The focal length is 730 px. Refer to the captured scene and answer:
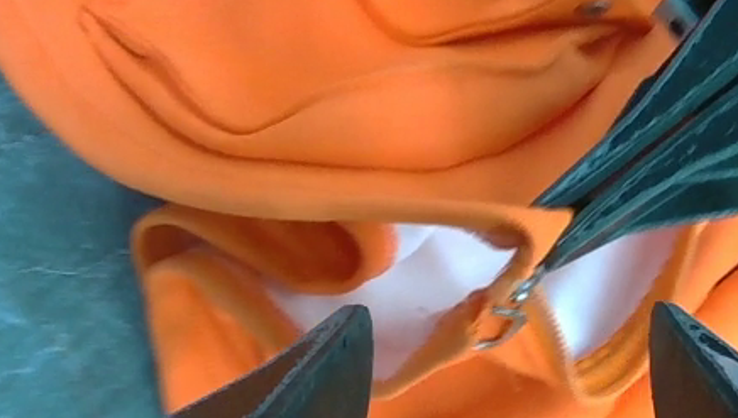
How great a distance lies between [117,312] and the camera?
0.281 m

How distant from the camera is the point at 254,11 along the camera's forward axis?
0.293m

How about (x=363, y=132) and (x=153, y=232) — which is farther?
(x=153, y=232)

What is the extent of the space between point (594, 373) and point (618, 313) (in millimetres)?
28

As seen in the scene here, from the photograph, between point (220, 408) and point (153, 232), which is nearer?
point (220, 408)

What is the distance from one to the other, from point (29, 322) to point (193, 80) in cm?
9.8

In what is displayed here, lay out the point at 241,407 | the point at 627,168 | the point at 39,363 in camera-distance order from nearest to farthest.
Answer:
the point at 241,407, the point at 627,168, the point at 39,363

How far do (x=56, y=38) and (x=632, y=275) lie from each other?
0.714 feet

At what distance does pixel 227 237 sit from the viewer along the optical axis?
264 millimetres

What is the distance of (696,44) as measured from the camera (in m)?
0.161

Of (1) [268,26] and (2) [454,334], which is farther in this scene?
(1) [268,26]

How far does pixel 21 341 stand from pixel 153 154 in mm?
78

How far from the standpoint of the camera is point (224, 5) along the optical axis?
0.944 ft

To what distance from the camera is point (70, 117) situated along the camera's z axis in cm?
25.6

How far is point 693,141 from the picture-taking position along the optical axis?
0.525 ft

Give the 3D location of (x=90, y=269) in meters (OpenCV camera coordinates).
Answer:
(-0.095, 0.022, 0.281)

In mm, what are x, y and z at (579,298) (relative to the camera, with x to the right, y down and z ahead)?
(81, 34, 271)

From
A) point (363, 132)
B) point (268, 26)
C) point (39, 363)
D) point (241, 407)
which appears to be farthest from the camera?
point (268, 26)

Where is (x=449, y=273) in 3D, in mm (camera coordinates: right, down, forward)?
(33, 26, 298)

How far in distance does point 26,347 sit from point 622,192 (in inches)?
8.08

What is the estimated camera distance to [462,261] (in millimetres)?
298

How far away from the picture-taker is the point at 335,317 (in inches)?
5.40

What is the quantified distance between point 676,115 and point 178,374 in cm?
19.6
